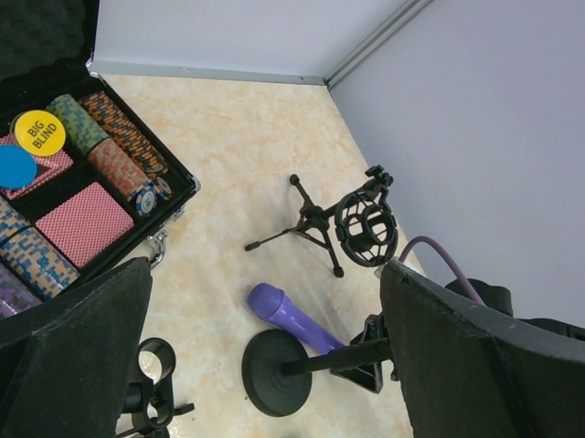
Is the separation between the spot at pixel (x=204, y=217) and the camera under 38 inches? yes
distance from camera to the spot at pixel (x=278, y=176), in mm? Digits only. 701
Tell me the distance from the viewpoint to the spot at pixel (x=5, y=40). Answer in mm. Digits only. 370
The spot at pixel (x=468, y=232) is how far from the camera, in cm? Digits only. 89.1
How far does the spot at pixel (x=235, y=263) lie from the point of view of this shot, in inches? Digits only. 22.1
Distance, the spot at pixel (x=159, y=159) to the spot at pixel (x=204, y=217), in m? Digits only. 0.106
